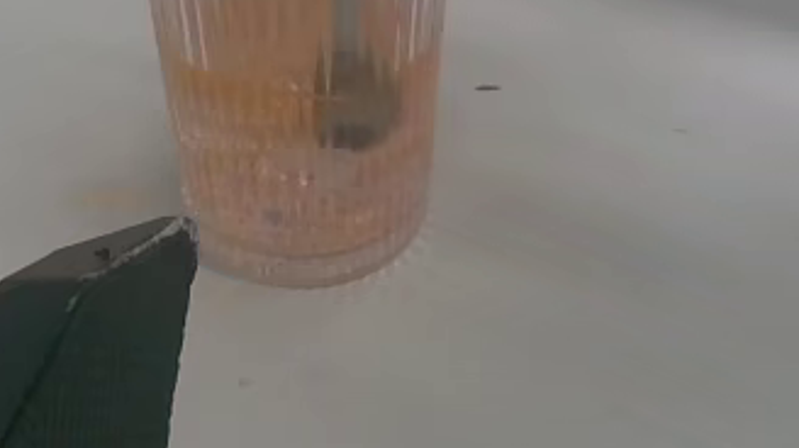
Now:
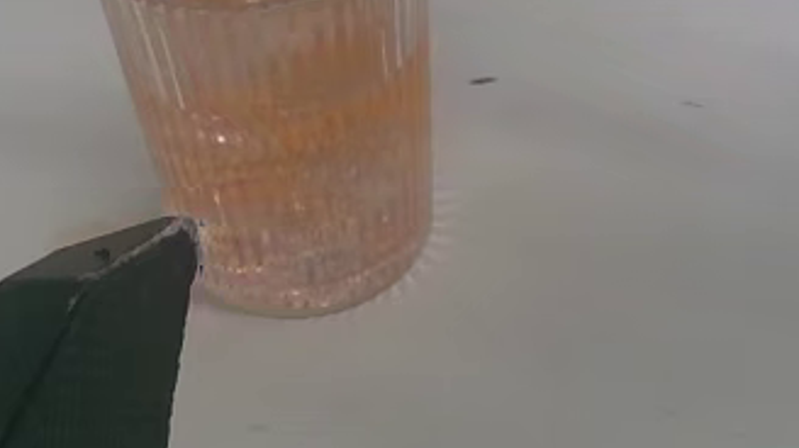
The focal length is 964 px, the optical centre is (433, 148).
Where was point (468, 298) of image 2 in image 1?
[451, 287]
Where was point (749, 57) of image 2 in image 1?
[743, 96]
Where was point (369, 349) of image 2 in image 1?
[352, 323]
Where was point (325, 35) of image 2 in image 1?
[346, 21]
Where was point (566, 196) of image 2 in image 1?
[554, 204]
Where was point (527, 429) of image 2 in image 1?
[491, 413]
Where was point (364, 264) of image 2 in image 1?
[357, 242]
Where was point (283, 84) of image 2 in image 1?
[303, 61]
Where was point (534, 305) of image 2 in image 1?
[512, 301]
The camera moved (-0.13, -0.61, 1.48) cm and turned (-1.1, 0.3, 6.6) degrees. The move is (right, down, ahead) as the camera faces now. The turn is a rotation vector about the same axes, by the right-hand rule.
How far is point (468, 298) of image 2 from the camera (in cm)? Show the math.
Match in image 1: (451, 287)
Lens distortion: small
Without the rotation = (451, 287) rotated by (1.1, -0.3, -6.6) degrees = (461, 265)
Parallax in y = 265 - 298 = -33 px
Pixels from centre = 265 - 148 = 117 px
Depth = (focal length * move down - pixels from centre * move ahead) / parallax = (964 * (-0.61) - 117 * 1.48) / (-33) = (-588.04 - 173.16) / (-33) = -761.2 / (-33) = 23.1 cm
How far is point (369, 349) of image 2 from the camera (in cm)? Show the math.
Match in image 1: (352, 323)
Lens distortion: small
Without the rotation = (352, 323) rotated by (1.1, -0.3, -6.6) degrees = (367, 312)
Parallax in y = 312 - 349 = -37 px
Pixels from centre = 312 - 148 = 164 px
Depth = (focal length * move down - pixels from centre * move ahead) / parallax = (964 * (-0.61) - 164 * 1.48) / (-37) = (-588.04 - 242.72) / (-37) = -830.76 / (-37) = 22.5 cm
